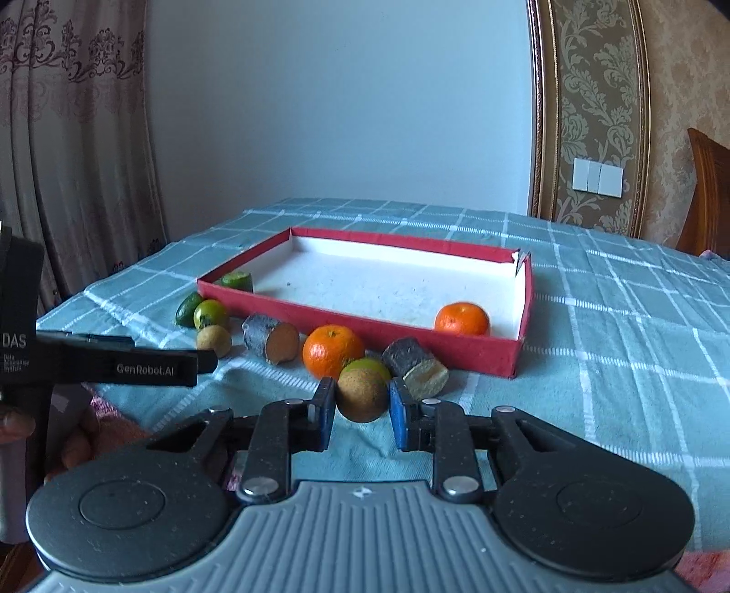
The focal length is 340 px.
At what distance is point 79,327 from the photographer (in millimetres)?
314

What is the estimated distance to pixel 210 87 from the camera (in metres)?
0.86

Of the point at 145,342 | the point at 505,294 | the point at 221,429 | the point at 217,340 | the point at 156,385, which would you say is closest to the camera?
the point at 221,429

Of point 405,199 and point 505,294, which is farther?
point 405,199

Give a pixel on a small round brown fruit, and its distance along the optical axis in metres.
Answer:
(362, 394), 0.125 metres

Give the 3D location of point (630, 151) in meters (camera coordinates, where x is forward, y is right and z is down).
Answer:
(0.672, 0.768, -0.437)

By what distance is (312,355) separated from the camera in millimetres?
233

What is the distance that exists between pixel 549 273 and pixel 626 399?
0.771 feet

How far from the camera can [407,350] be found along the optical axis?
0.728 feet

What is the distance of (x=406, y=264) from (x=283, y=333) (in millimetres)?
210

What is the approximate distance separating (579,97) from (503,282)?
0.73m

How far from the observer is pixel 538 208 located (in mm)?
806

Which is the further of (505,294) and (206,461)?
(505,294)

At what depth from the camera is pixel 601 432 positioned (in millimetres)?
173

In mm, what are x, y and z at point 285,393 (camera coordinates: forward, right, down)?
(233, -54, 63)

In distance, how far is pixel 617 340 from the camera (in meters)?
0.26

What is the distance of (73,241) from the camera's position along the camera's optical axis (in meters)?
0.66

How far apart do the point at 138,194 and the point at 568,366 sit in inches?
50.53

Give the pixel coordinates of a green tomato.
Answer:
[369, 366]
